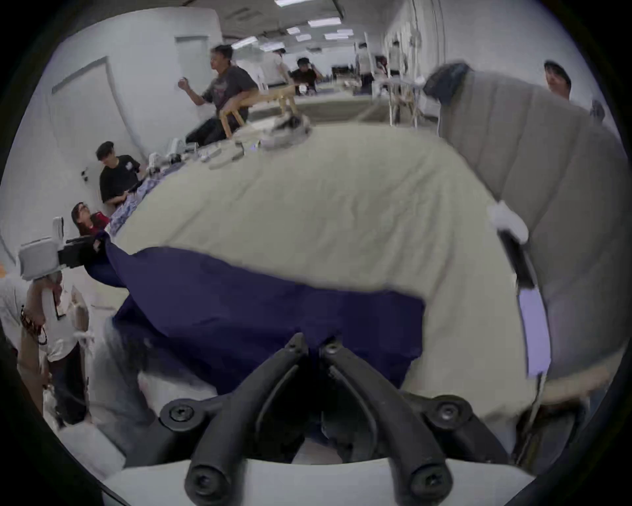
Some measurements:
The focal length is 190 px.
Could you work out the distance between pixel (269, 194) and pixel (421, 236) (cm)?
35.9
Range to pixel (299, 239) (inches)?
13.3
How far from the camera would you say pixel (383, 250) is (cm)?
29.7
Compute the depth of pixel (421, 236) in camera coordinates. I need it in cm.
30.2
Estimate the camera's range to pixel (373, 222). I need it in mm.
337
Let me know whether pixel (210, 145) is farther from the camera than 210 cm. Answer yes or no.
no
